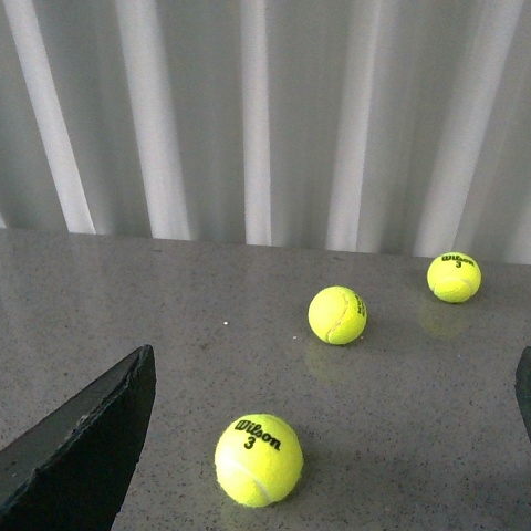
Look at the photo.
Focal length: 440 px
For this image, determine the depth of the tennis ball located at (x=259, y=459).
12.6 inches.

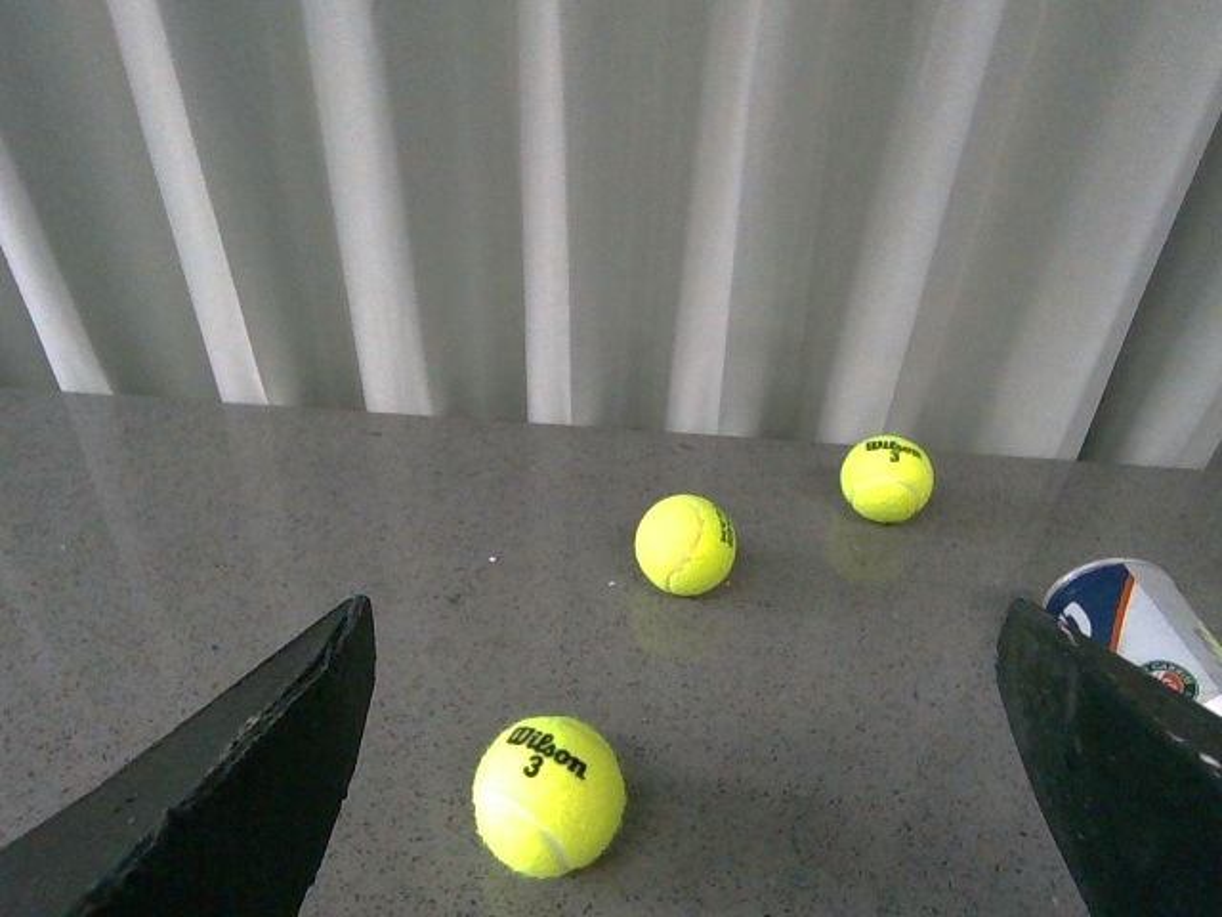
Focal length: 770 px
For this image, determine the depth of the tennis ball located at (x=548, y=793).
12.6 inches.

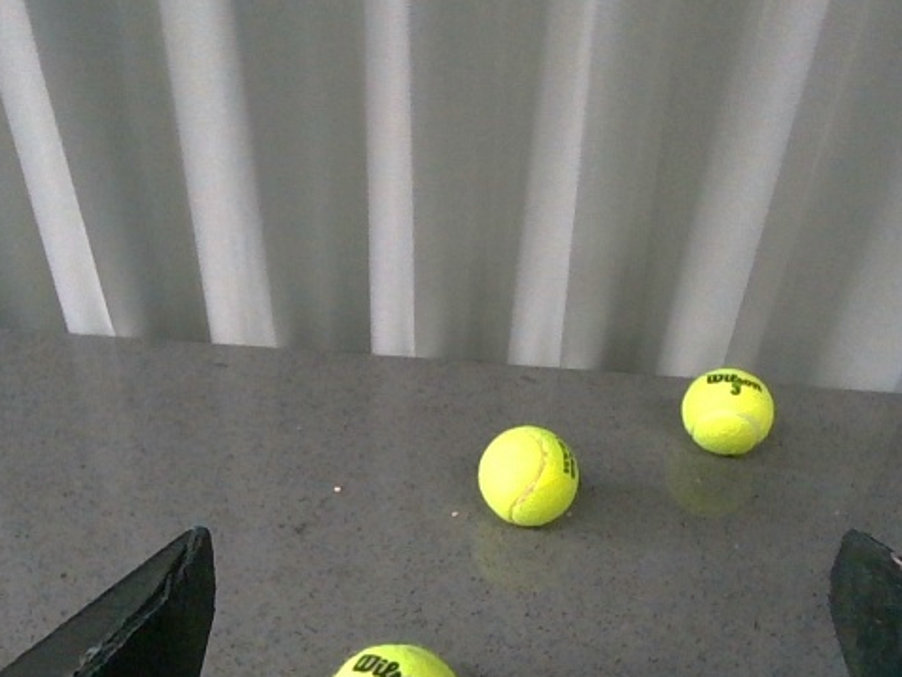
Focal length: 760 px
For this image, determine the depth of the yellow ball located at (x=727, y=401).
22.7 inches.

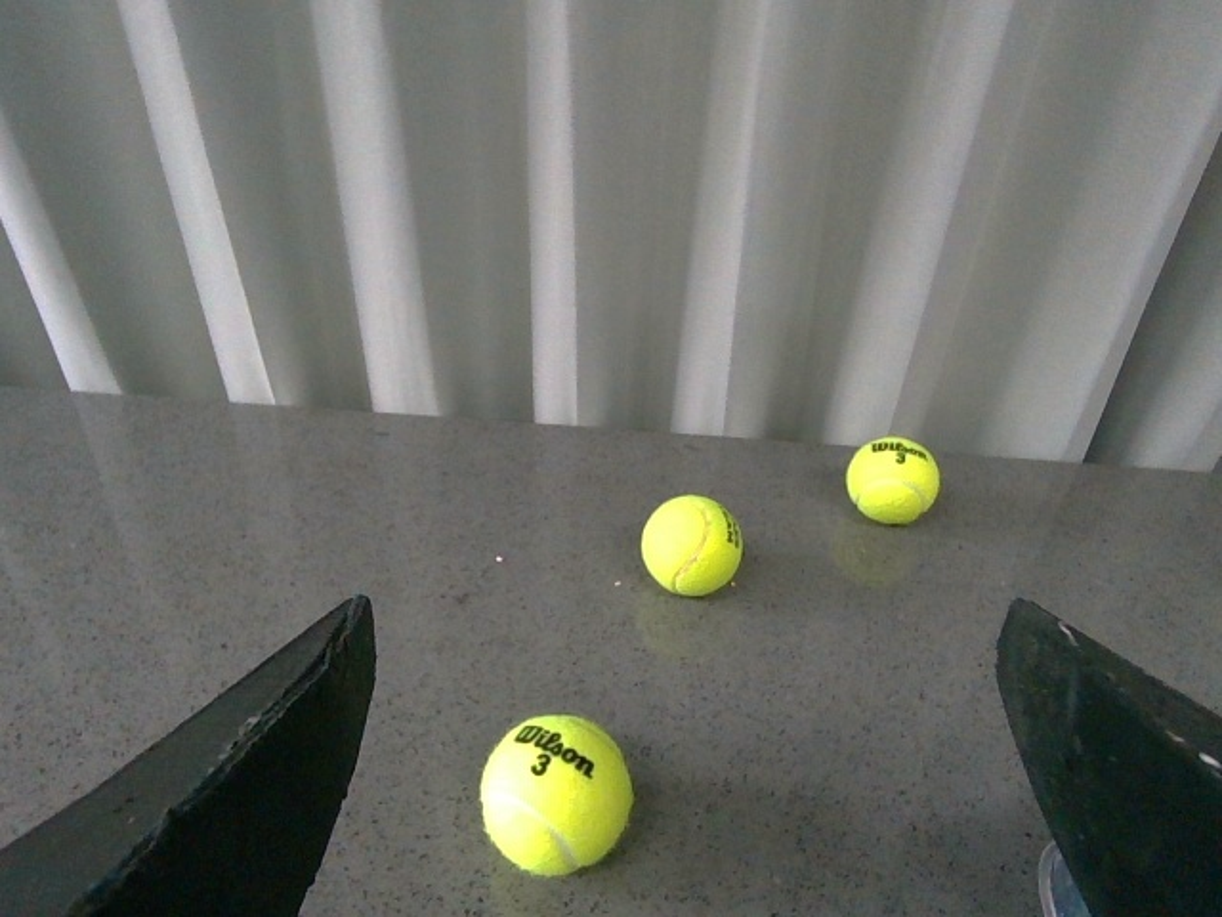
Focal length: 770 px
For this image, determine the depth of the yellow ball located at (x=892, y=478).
22.7 inches.

